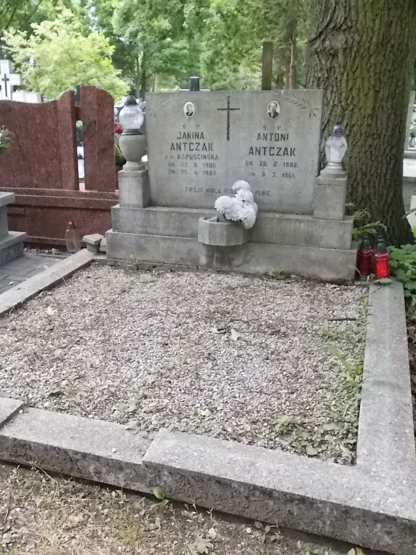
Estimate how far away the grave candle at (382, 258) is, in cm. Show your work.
Edge pixels: (380, 237), (382, 279)
True size ≈ 27.2 cm
Size in pixels = √((382 - 380)² + (279 - 237)²) = 42 px
Focal length ≈ 560 px
Depth = focal length · true size / size in pixels = 560 · 27.2 / 42 = 362.7 cm
